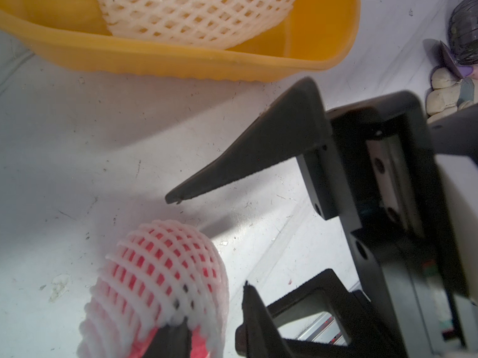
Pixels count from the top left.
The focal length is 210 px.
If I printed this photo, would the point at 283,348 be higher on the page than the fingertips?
nope

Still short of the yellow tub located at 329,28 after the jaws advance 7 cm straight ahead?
yep

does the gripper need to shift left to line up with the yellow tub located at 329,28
nope

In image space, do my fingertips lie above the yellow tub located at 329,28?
nope

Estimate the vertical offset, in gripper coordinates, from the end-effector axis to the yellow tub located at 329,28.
up by 11.3 cm

